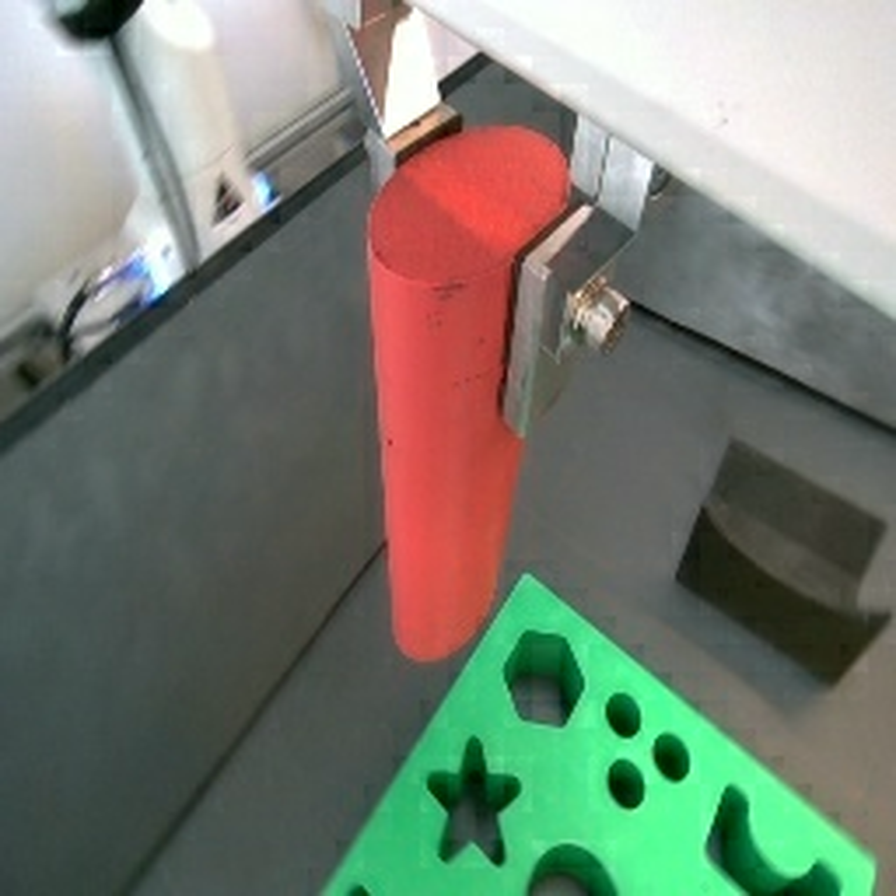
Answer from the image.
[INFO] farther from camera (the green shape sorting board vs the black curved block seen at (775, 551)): the black curved block
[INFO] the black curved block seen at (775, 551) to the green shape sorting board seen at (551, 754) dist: 247mm
